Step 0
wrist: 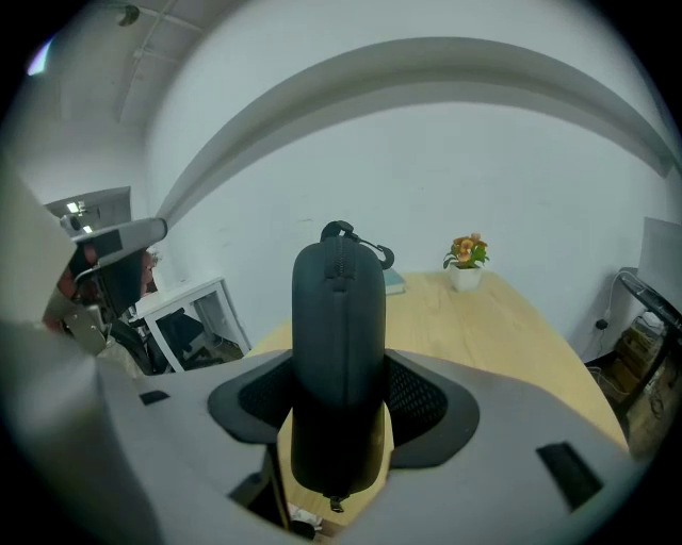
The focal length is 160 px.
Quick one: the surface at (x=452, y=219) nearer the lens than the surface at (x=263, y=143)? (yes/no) yes
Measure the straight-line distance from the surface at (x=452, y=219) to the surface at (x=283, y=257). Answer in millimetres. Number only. 702
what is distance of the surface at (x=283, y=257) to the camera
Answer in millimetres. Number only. 735
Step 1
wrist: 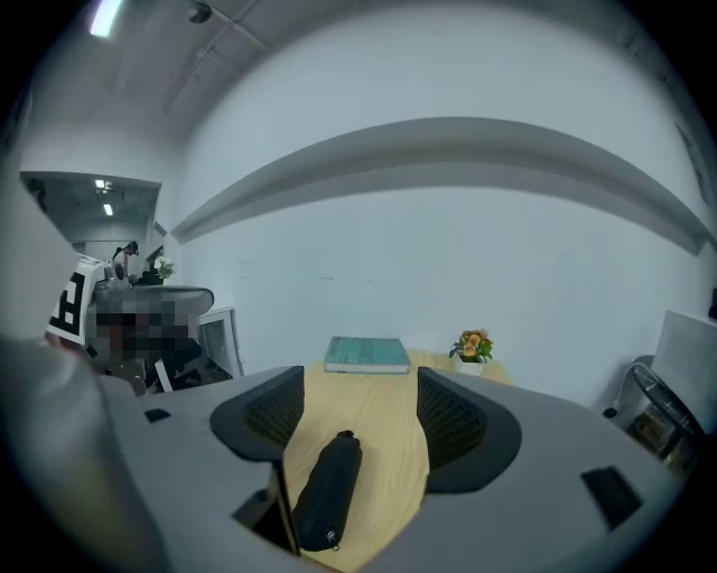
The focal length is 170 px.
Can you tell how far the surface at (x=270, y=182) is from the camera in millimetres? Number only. 765
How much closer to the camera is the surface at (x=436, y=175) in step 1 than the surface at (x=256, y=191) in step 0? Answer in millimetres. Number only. 154
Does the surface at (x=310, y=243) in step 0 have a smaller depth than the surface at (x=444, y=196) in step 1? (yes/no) no
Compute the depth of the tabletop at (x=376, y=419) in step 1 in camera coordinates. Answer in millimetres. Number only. 294
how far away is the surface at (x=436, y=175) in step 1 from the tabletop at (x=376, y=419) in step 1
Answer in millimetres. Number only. 757
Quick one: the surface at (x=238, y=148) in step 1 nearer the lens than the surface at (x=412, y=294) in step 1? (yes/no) no
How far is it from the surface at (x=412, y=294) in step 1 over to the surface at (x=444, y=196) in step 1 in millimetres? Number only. 371
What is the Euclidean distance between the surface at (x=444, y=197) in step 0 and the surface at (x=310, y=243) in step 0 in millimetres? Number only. 527
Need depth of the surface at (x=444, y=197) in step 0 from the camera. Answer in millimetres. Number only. 448
